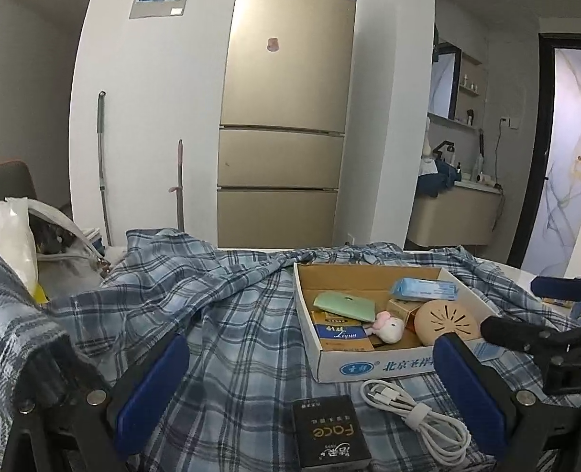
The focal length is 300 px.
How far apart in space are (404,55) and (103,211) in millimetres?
1853

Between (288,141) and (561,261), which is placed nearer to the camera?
(288,141)

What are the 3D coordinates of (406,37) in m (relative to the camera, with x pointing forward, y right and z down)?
(1.158, 0.562, -1.024)

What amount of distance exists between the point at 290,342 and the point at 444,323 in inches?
6.85

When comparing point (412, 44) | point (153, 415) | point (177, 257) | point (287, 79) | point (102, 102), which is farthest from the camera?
point (102, 102)

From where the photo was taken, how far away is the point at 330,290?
0.409 m

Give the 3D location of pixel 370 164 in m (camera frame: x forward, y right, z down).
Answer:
(1.491, 0.422, -0.384)

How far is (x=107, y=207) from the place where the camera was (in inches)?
58.84

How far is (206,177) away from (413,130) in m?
1.146

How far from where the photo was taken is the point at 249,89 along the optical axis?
1.043m

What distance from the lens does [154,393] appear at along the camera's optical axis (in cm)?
7.6

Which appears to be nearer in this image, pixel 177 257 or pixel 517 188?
pixel 177 257

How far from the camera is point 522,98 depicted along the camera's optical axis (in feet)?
4.909

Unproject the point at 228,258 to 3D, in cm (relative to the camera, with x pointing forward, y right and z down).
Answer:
(47.0, -10.1, 3.7)

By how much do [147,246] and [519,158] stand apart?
2320 millimetres

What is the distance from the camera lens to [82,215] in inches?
57.48

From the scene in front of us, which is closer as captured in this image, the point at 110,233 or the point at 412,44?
the point at 412,44

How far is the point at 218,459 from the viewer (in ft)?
0.505

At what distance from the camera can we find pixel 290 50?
3.335ft

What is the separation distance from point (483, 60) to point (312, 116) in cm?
186.0

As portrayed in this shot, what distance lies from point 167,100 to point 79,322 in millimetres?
1512

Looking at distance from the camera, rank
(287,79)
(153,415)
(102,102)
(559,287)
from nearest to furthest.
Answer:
(153,415)
(559,287)
(287,79)
(102,102)

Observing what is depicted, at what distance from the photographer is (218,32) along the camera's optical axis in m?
1.317
